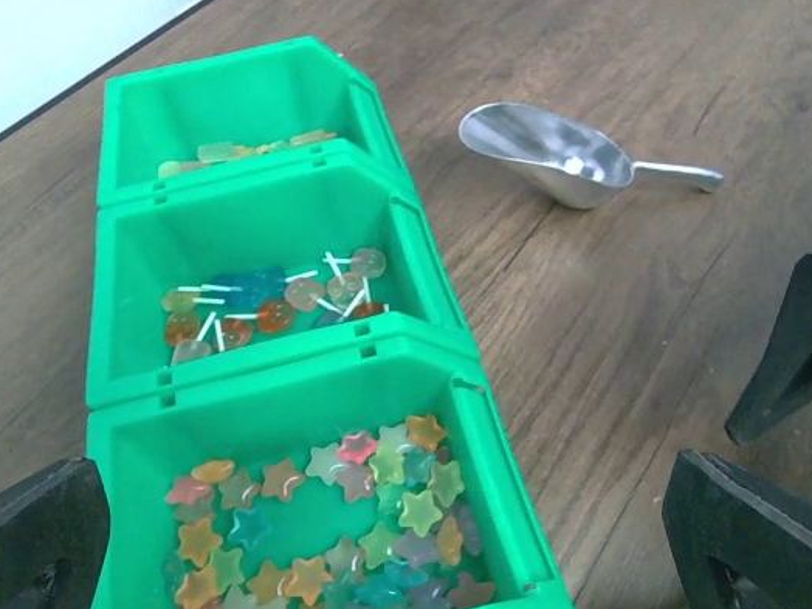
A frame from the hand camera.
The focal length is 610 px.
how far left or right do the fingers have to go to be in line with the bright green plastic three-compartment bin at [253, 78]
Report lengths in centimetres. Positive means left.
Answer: 9.0
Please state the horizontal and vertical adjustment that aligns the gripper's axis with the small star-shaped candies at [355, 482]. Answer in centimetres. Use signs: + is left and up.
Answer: (1.5, -15.4)
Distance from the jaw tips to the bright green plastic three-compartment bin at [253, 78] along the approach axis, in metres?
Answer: 0.363
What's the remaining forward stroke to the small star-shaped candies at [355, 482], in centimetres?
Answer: 16.2
